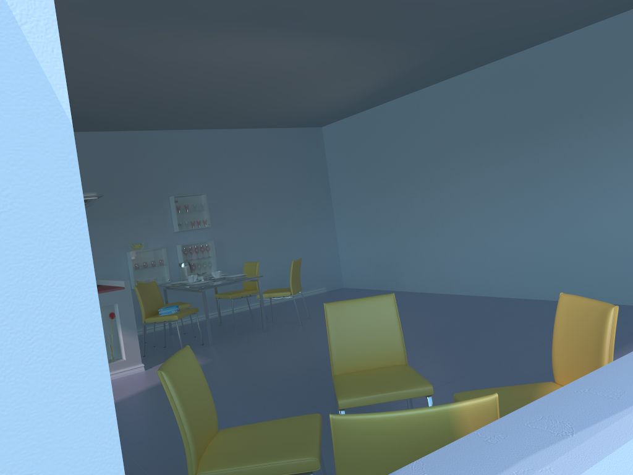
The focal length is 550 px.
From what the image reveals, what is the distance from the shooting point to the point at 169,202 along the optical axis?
7012 mm

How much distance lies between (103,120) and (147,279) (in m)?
1.92

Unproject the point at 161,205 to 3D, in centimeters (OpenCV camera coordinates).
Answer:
(-196, -41, 695)

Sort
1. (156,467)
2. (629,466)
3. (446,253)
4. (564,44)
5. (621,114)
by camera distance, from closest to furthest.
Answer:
1. (629,466)
2. (156,467)
3. (621,114)
4. (564,44)
5. (446,253)

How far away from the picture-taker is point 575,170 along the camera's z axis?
199 inches

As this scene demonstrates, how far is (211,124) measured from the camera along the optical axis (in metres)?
7.07

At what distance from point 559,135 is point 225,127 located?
4.17m

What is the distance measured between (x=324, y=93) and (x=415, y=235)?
2.12 meters

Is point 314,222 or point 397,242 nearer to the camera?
point 397,242

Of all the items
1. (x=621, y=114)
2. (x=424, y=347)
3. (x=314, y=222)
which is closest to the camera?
(x=424, y=347)

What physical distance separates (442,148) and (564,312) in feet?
15.1

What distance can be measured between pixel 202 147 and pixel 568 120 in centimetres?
445

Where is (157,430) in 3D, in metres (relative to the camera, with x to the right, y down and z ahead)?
(-0.93, 1.13, 3.21)

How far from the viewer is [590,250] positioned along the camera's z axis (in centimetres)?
498

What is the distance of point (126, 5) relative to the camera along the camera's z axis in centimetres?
324

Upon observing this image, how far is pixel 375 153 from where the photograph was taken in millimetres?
7411

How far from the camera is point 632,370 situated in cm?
110

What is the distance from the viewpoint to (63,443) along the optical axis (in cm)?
38

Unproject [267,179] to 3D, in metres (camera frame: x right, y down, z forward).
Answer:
(-0.69, -0.84, 7.85)

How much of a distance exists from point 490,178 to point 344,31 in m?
2.50

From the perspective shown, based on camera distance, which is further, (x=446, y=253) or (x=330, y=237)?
(x=330, y=237)

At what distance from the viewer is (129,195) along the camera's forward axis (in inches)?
265

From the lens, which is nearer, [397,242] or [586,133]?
[586,133]
